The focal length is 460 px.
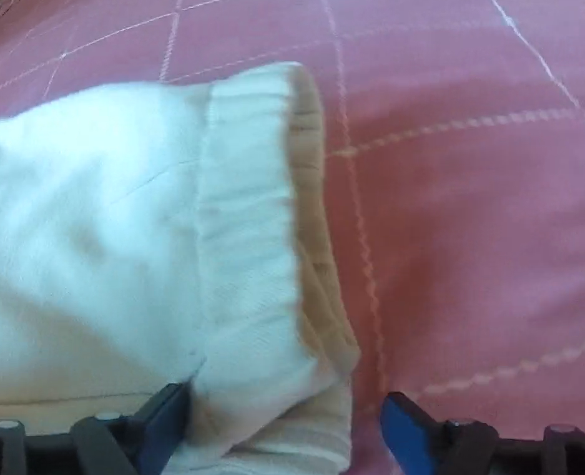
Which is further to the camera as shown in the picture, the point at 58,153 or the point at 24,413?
the point at 58,153

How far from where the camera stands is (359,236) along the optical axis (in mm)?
206

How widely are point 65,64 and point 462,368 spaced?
0.498 meters

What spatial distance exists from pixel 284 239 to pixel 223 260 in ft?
0.067

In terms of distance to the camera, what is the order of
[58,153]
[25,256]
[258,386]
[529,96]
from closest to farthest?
[258,386] → [25,256] → [58,153] → [529,96]

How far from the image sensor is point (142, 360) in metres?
0.144

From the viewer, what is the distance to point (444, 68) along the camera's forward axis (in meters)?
0.283

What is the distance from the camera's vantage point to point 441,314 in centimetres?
17.0

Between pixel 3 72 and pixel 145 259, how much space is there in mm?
552

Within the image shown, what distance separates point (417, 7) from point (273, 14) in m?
0.128

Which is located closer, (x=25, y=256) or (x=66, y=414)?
(x=66, y=414)

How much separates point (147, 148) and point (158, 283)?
0.065m

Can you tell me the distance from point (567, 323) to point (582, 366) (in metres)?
0.019

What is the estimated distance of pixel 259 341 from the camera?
5.11 inches

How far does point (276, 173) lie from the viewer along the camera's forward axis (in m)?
0.164

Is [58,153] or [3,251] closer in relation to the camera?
[3,251]

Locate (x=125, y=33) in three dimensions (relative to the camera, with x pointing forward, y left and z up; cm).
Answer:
(45.6, 18.0, 22.9)

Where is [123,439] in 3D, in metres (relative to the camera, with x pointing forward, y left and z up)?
(0.088, 0.036, -0.042)

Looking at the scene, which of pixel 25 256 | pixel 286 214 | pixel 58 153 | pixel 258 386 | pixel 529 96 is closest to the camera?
pixel 258 386

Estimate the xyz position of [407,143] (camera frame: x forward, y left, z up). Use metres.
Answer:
(0.240, -0.061, 0.051)

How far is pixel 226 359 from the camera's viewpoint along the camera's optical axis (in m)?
0.128

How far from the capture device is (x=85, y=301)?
0.160 meters

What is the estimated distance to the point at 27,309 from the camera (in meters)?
0.162
